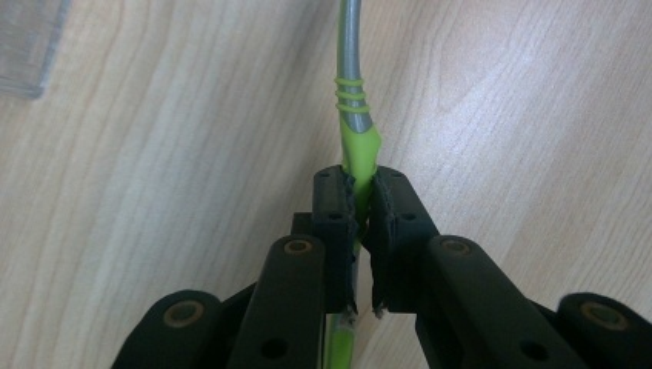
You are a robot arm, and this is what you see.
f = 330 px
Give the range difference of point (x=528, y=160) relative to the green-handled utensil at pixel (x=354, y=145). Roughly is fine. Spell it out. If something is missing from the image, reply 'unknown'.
Three centimetres

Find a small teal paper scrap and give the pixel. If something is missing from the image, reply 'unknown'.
unknown

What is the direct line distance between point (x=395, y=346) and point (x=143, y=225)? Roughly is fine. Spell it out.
Eleven centimetres

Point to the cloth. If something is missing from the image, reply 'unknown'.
unknown

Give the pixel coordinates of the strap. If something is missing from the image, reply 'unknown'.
unknown

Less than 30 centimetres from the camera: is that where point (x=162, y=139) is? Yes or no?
Yes

